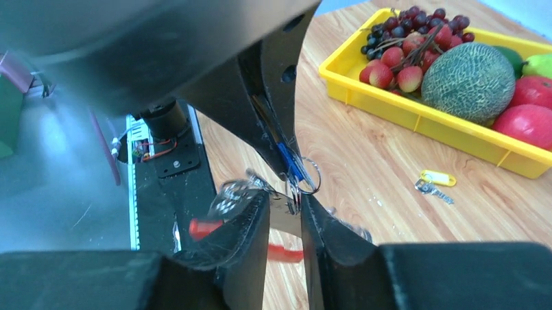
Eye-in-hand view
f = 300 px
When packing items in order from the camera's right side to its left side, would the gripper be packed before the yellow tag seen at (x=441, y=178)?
no

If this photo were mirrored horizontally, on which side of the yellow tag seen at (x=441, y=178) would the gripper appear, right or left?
right

